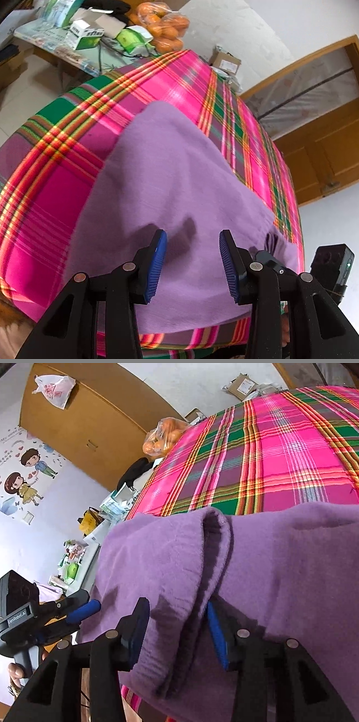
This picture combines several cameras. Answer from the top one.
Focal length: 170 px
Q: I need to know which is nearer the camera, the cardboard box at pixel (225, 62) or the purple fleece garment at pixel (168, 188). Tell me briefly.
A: The purple fleece garment sits closer.
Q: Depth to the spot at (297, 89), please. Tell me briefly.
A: It's 1317 mm away.
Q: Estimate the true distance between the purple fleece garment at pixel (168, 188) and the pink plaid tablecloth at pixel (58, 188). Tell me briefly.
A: Looks like 94 mm.
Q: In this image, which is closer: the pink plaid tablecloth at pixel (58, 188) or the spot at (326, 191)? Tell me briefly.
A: The pink plaid tablecloth at pixel (58, 188) is nearer.
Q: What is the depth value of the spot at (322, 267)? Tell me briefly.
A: The camera is 162 mm from the spot at (322, 267).
